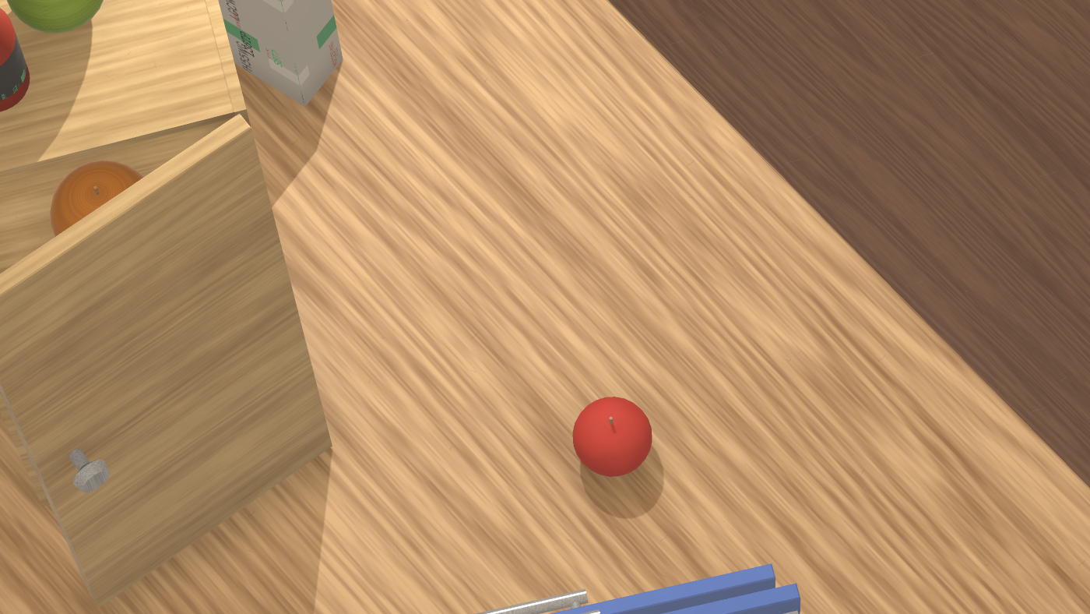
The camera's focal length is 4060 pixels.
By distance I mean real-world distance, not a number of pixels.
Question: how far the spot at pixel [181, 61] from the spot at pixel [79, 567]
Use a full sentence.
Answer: A string stretched from the spot at pixel [181, 61] to the spot at pixel [79, 567] would measure 0.6 m.

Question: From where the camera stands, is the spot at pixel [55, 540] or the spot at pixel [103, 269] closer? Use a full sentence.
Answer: Of the spot at pixel [55, 540] and the spot at pixel [103, 269], the lower depth value goes to the spot at pixel [103, 269].

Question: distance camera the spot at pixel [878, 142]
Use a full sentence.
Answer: The distance between the camera and the spot at pixel [878, 142] comes out to 4.1 m.

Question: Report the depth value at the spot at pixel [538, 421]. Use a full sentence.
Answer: Looking through the camera, the spot at pixel [538, 421] is about 3.2 m away.

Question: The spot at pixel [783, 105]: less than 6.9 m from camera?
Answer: yes

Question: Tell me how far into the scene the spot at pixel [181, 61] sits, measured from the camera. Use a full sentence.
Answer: The distance from the camera to the spot at pixel [181, 61] is 2.7 m.

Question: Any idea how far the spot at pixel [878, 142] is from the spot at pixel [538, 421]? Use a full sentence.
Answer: As the crow flies, the spot at pixel [878, 142] to the spot at pixel [538, 421] is 1.0 m.

